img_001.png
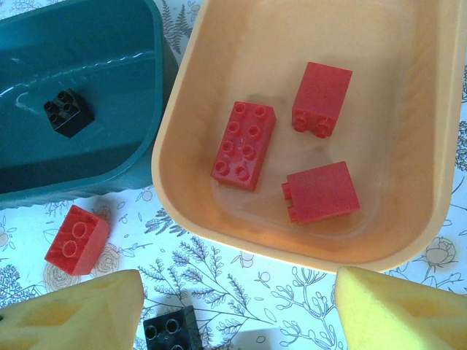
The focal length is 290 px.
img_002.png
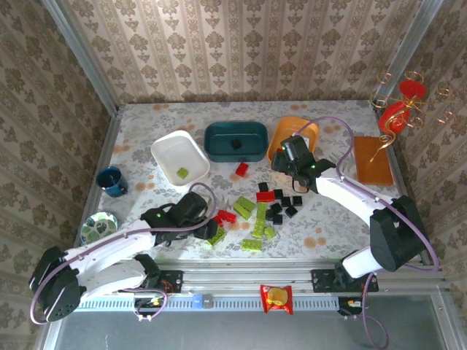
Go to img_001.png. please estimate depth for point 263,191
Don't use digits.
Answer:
Twenty-two centimetres.
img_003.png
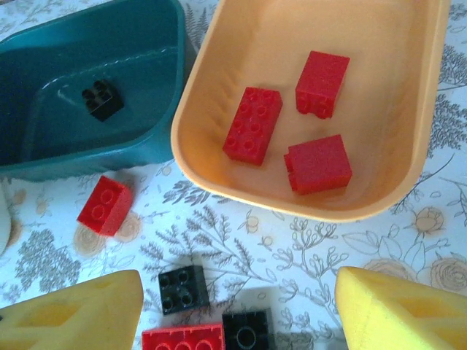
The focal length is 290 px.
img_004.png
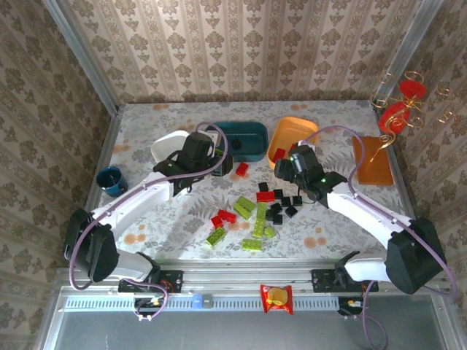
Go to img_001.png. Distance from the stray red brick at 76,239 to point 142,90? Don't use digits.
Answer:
Fifteen centimetres.
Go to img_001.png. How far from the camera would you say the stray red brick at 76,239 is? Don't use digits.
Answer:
Twenty-two centimetres.
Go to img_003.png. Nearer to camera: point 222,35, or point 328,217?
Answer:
Point 328,217.
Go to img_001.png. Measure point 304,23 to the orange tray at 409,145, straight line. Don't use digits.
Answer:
Fourteen centimetres.
